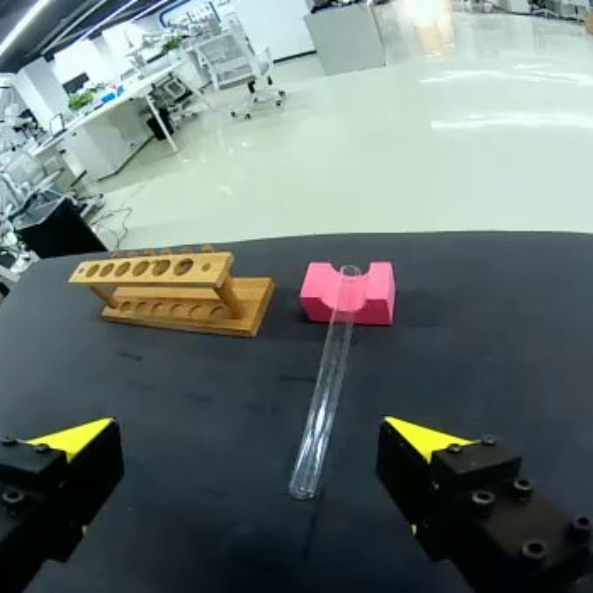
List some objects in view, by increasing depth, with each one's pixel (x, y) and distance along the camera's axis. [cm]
- clear glass test tube: [315, 439], 26.4 cm
- pink block: [372, 303], 29.1 cm
- wooden test tube rack: [197, 293], 41.2 cm
- white office chair: [228, 58], 274.1 cm
- white desk: [345, 38], 282.9 cm
- white desk: [102, 140], 338.9 cm
- green potted plant: [82, 99], 352.4 cm

